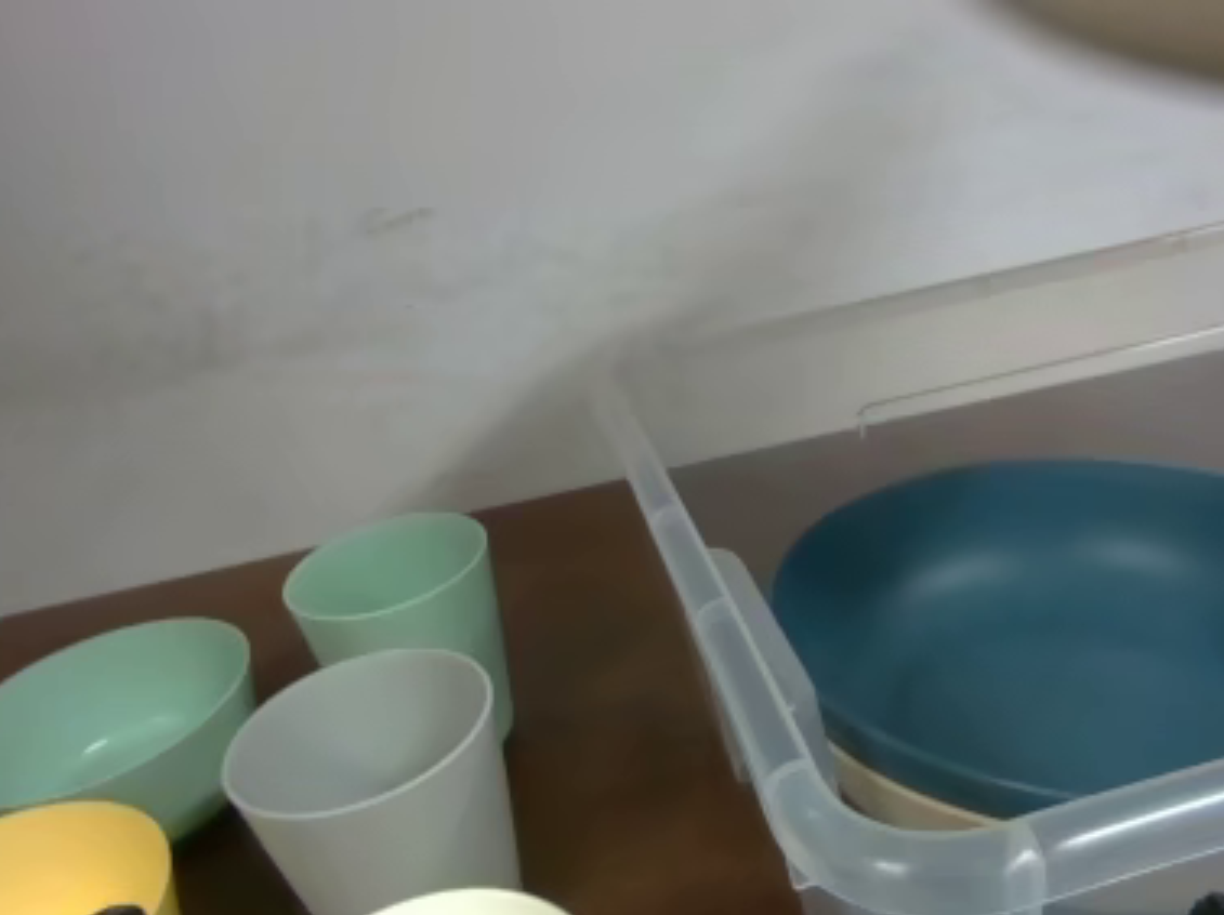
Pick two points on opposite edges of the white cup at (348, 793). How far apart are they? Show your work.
Actual size ≈ 6.9 cm
Edge pixels: (248, 818), (500, 756)
Size in pixels = √((500 − 248)² + (818 − 756)²) = 260 px
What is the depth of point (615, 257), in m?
0.58
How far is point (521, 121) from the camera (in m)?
0.54
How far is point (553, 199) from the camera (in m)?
0.56
